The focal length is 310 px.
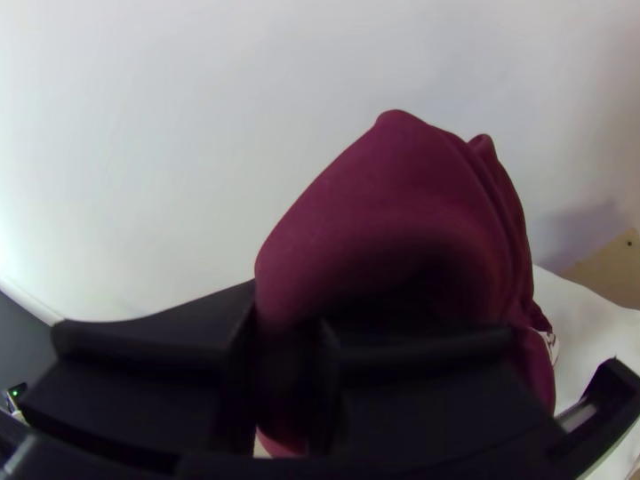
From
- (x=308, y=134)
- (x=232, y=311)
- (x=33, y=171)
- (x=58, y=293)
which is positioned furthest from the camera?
(x=58, y=293)

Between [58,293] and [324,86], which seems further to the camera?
[58,293]

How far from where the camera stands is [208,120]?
29.6 cm

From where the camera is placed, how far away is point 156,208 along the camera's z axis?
1.353ft

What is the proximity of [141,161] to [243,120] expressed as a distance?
16.1cm

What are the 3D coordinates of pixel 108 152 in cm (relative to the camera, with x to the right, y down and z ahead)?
(-28.3, -11.2, 32.7)

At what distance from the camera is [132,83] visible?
25.1 centimetres

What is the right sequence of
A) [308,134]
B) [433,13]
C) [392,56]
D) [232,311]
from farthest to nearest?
1. [308,134]
2. [392,56]
3. [433,13]
4. [232,311]

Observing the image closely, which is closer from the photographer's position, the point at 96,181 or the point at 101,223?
the point at 96,181

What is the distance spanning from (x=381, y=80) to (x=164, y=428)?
0.975ft

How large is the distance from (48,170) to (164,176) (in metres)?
0.246

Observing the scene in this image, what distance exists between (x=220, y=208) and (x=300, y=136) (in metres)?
0.165

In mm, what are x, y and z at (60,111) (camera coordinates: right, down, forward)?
(-340, -161, 266)

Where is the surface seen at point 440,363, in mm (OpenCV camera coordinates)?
(19, 19, 42)

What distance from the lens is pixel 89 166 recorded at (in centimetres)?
34.7

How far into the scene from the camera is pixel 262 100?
0.915ft

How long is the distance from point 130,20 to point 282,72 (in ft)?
0.548

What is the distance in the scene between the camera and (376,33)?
0.221m

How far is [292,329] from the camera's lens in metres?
0.074

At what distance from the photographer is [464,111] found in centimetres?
27.4

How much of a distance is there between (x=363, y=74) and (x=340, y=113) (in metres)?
0.049

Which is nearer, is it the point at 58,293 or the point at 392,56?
the point at 392,56

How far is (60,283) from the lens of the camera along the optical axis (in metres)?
0.701
